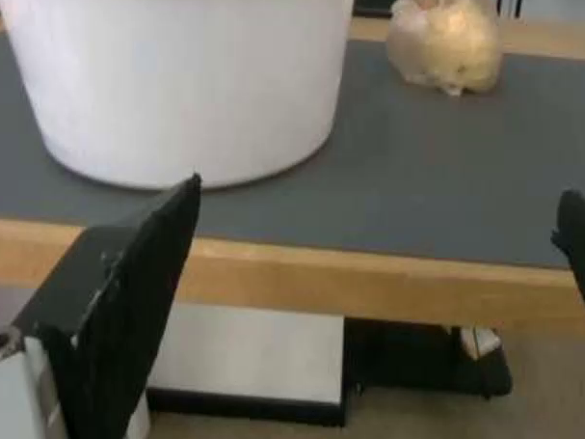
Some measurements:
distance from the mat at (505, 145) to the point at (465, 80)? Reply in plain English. Straight-line distance, the mat at (505, 145) to the point at (465, 80): 91 mm.
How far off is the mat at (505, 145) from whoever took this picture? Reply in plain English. In camera coordinates, the mat at (505, 145) has a depth of 339 mm.
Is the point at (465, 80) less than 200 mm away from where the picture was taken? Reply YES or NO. NO
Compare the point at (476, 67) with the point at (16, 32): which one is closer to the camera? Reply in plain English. Measured from the camera, the closer of the point at (476, 67) and the point at (16, 32) is the point at (16, 32).
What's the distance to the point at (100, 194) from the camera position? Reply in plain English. Relative to the camera, the point at (100, 194) sits at a depth of 279 mm.
